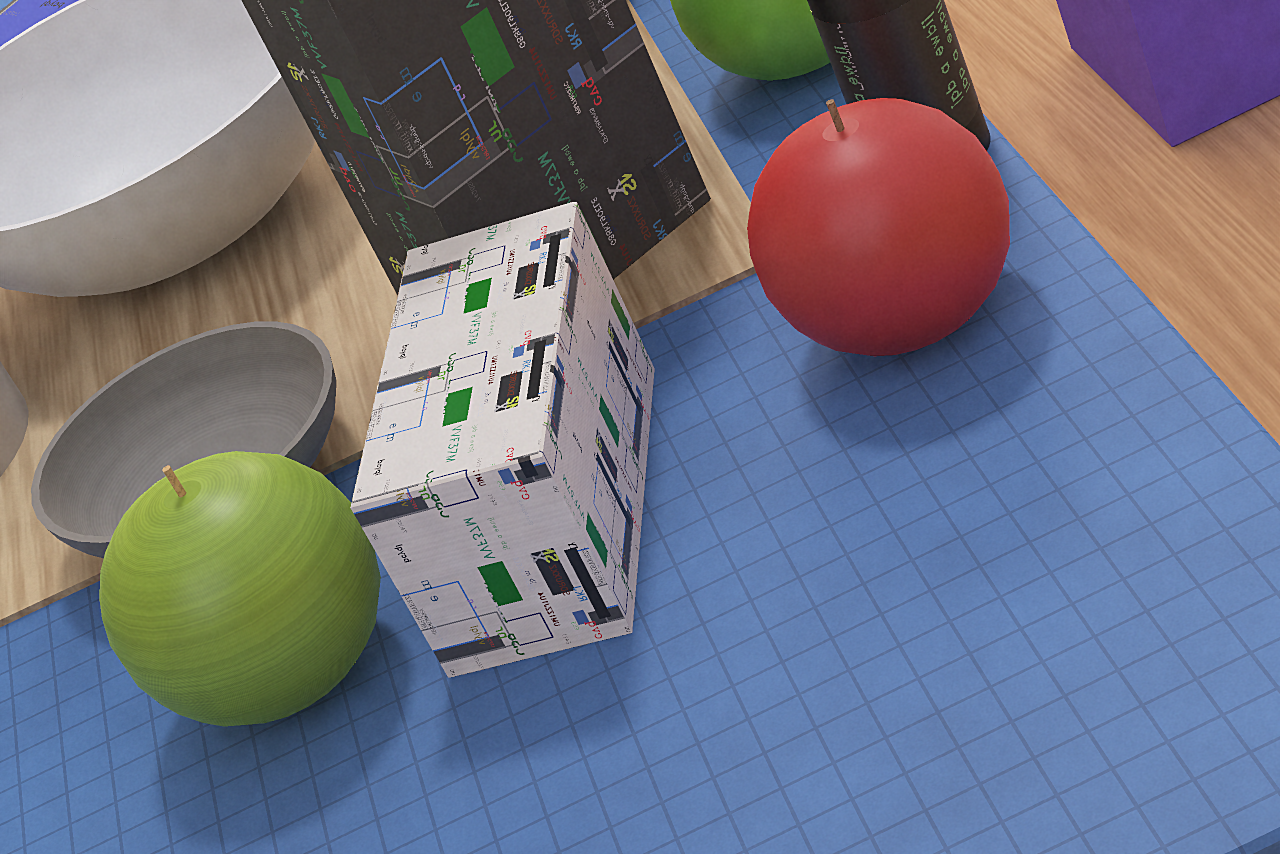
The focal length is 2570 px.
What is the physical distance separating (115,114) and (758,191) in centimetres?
41.0

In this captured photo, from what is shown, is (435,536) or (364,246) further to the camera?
(364,246)

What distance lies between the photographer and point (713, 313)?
0.858 m

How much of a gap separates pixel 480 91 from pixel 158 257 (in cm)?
18.9

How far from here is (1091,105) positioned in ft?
8.153

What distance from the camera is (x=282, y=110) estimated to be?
96.1cm

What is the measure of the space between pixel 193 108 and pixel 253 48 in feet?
0.126

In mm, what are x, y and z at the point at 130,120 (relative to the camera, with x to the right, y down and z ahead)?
(-217, -130, 1095)

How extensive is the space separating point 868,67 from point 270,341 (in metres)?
0.229

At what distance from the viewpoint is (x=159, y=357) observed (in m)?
0.907

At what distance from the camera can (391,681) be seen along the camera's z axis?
0.769 metres

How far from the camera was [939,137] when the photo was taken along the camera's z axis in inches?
30.14

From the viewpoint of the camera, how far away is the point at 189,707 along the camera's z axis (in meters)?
0.746

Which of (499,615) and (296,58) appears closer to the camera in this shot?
(499,615)

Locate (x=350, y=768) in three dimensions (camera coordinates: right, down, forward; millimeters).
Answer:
(-84, 99, 745)

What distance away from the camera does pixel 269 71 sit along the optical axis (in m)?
1.072

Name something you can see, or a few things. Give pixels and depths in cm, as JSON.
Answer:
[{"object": "bowl", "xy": [122, 122], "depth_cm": 109.4}]

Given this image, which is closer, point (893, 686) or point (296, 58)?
point (893, 686)
